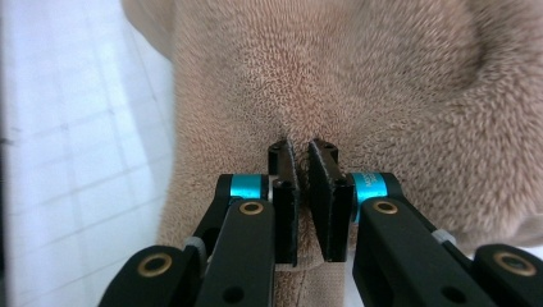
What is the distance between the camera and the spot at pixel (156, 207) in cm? 12.2 centimeters.
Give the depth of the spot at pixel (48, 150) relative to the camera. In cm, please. 13.5 centimeters.
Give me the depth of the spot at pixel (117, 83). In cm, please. 15.6 centimeters.
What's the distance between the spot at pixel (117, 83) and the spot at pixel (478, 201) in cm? 17.8 centimeters.
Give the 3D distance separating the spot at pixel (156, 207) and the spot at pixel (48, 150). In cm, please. 6.5 centimeters.
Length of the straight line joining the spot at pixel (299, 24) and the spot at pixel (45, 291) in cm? 15.5 centimeters.
